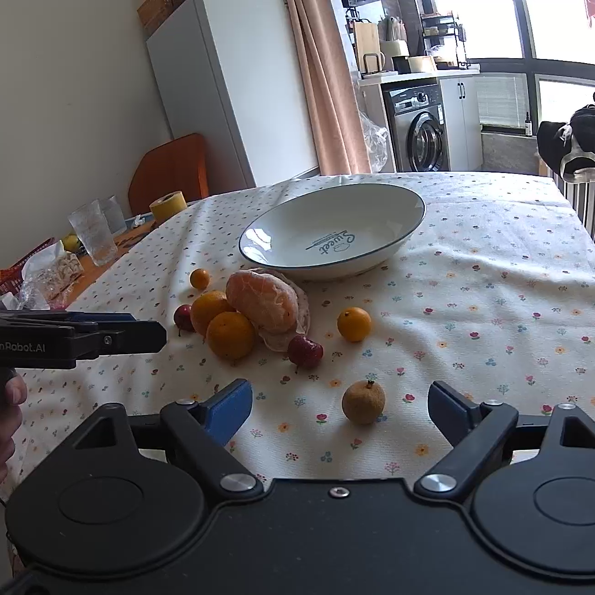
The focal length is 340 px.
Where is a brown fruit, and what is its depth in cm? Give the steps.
Pixel: (363, 401)
Edge pixels: (363, 380), (363, 424)
Apparent span = 424 − 380 = 44 px
True span ≈ 2.6 cm
Depth = focal length × true span / apparent span = 340 × 2.6 / 44 = 20.1 cm
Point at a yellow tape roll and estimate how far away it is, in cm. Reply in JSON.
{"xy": [172, 203], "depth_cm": 65.0}
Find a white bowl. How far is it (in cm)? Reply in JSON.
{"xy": [338, 232], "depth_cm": 40.6}
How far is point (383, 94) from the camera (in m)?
1.473
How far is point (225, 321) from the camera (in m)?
0.260
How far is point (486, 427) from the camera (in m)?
0.076
